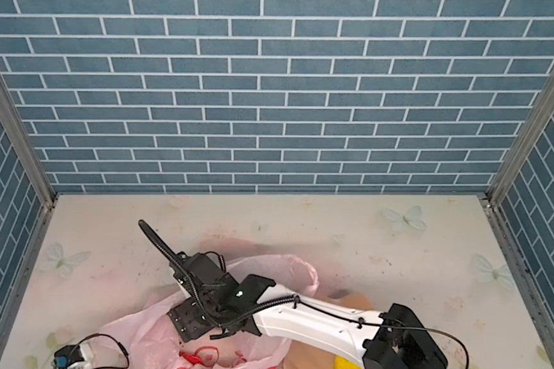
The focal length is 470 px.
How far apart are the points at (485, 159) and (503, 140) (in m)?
0.07
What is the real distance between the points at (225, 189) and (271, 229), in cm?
19.4
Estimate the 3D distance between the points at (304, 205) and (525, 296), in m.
0.55
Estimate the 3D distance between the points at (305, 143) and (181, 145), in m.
0.30
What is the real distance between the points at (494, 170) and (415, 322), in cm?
82.4
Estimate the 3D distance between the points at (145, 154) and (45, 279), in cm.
38.0
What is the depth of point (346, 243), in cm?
114.9
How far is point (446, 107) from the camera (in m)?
1.07
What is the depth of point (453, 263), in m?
1.11
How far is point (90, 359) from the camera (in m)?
0.73
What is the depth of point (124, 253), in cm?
112.1
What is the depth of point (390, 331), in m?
0.60
